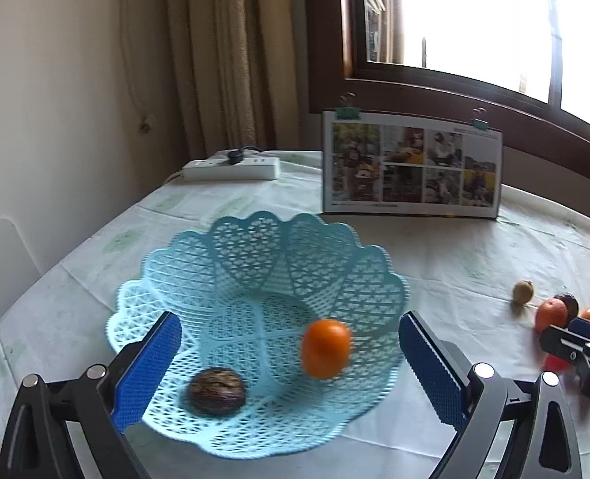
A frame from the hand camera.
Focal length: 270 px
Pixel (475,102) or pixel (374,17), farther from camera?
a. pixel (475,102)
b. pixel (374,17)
b. pixel (374,17)
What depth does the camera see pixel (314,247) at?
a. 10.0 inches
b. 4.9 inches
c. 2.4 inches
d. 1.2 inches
a. 10.0 inches
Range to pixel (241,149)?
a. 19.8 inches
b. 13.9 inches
a. 19.8 inches
